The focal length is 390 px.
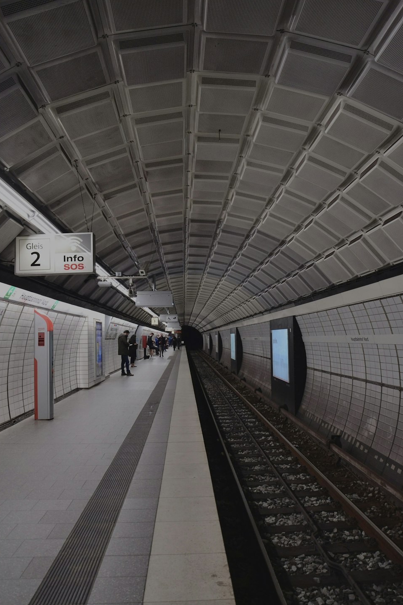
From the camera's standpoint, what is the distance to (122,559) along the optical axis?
10.0 ft

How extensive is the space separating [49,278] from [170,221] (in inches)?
133

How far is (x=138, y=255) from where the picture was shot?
493 inches

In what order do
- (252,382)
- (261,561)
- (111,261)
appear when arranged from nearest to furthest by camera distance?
(261,561) → (111,261) → (252,382)

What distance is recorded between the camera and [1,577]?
2.86 metres

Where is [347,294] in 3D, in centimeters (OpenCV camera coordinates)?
(278, -16, 742)

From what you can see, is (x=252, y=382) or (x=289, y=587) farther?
(x=252, y=382)

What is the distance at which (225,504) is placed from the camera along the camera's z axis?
18.4ft

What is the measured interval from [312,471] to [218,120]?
18.8 ft

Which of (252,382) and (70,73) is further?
(252,382)

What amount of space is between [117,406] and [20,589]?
716 centimetres

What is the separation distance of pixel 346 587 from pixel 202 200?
285 inches

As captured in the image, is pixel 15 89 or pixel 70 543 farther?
pixel 15 89

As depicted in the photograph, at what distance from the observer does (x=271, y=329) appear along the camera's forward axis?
42.3ft

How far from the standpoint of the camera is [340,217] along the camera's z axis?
262 inches

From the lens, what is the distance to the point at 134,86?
4571mm

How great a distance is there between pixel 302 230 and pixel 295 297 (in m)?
3.55

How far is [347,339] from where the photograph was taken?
805cm

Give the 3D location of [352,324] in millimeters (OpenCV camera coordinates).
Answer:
(2990, 433, 7729)

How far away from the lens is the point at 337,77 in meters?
4.16

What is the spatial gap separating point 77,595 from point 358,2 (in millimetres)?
5011

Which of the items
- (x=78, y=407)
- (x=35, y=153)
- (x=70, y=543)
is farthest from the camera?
(x=78, y=407)

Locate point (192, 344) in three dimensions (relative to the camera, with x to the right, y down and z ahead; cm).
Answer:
(-167, 748, 6968)
